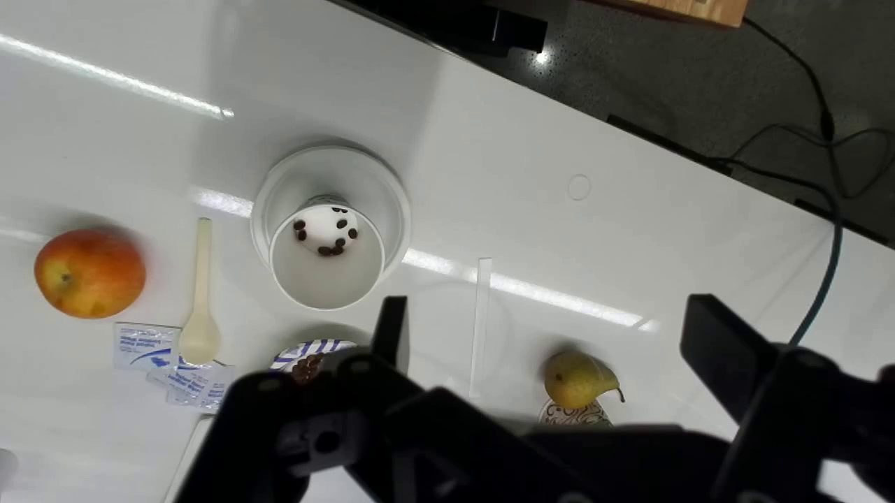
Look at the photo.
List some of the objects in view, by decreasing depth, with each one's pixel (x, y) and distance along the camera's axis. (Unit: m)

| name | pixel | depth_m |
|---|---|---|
| white plastic stick | [483, 278] | 0.563 |
| cream plastic spoon | [198, 342] | 0.500 |
| blue white patterned bowl | [287, 358] | 0.499 |
| white paper cup | [327, 255] | 0.494 |
| white blue packet | [136, 346] | 0.493 |
| white plate | [369, 186] | 0.483 |
| red apple | [89, 274] | 0.409 |

